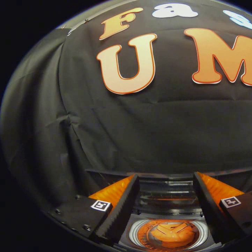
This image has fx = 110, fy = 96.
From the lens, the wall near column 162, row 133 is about 19.4 in away.
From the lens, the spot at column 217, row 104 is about 12.9 in away.
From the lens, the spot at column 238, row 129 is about 12.2 in away.
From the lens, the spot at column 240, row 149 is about 12.8 in away.
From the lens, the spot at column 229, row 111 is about 12.2 in away.
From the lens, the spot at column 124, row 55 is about 17.0 in away.
